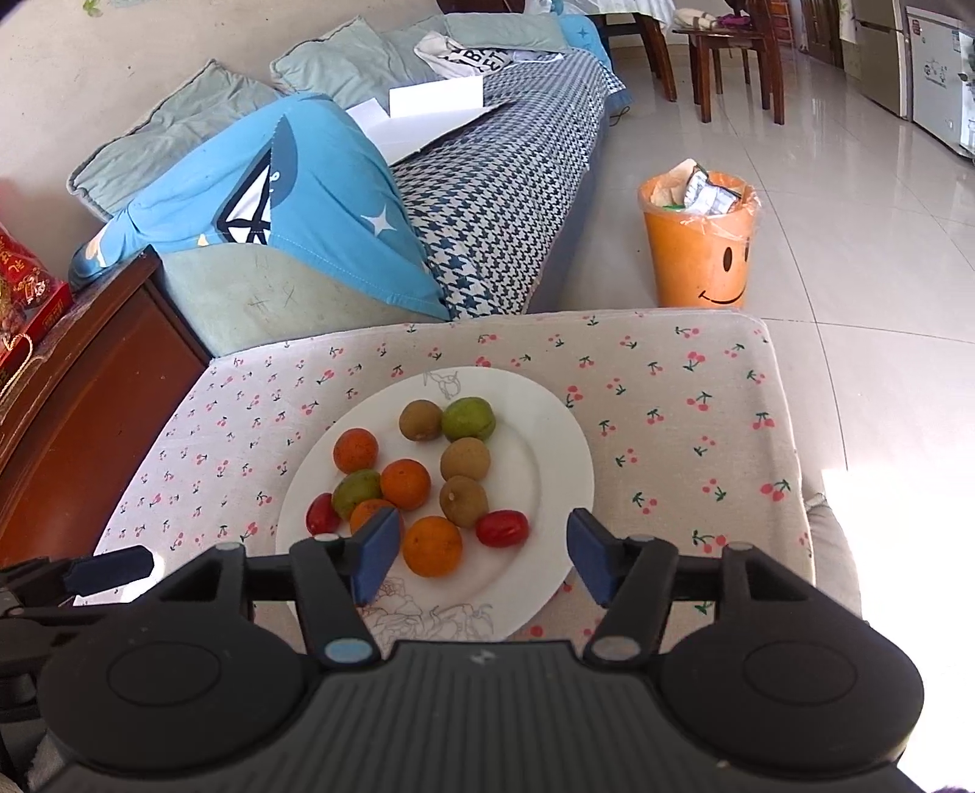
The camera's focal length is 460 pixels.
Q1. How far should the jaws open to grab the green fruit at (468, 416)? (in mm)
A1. 33 millimetres

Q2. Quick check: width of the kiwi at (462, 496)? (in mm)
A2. 26 millimetres

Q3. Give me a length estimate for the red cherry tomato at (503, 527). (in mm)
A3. 28 millimetres

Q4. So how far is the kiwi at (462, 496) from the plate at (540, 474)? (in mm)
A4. 47 millimetres

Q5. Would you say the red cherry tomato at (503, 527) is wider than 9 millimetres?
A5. yes

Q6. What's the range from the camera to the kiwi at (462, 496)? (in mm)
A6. 236 millimetres

